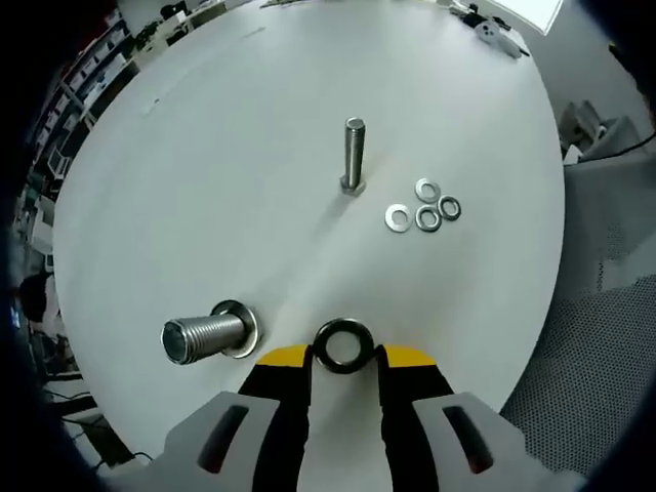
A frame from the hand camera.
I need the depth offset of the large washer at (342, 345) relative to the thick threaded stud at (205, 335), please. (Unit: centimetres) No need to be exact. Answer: 5 centimetres
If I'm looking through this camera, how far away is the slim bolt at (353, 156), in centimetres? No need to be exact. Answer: 11 centimetres
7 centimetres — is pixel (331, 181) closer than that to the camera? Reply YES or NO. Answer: NO
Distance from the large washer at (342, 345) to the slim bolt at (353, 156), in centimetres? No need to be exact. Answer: 11 centimetres
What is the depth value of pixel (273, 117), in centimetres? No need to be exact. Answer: 16 centimetres
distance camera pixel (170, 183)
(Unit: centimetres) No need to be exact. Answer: 15 centimetres
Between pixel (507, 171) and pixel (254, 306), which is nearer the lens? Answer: Pixel (254, 306)
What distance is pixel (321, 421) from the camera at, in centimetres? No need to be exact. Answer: 11 centimetres
